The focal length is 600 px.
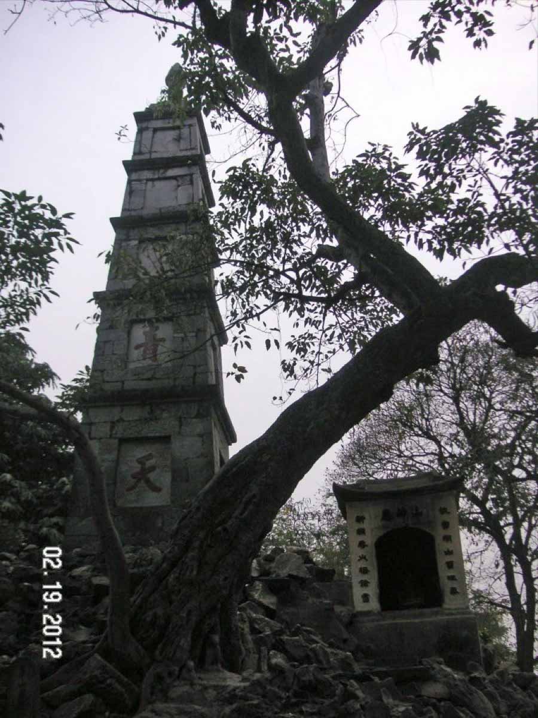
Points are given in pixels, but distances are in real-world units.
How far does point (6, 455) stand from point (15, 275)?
4.73 meters

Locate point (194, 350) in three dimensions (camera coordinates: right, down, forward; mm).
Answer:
(-809, -94, 6504)

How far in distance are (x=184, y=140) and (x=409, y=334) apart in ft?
29.1

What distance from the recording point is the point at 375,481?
8.48m

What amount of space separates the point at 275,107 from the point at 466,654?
6.20 m

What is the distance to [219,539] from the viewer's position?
4.52 metres

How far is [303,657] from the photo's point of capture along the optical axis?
17.5ft

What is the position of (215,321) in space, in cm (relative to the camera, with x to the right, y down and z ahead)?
(-96, -68, 1069)

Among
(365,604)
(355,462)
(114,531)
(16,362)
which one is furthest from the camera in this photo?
(355,462)

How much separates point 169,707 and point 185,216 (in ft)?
29.0

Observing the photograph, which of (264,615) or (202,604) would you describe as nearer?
(202,604)

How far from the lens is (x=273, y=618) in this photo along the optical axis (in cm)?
677

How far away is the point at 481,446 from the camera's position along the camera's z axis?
12477 millimetres

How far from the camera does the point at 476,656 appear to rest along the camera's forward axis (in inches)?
260

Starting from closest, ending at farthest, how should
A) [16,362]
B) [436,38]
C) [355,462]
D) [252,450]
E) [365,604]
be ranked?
[252,450] < [436,38] < [365,604] < [16,362] < [355,462]

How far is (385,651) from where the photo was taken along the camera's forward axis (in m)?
6.95

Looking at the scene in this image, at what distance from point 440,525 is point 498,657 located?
9.83 ft

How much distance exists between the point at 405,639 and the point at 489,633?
11013mm

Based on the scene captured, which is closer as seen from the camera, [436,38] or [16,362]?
[436,38]

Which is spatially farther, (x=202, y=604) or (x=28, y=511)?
(x=28, y=511)

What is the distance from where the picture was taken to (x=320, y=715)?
3830mm

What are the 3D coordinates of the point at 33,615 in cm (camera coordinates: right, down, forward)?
(-207, 225, 525)

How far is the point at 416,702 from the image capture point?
4.53 meters
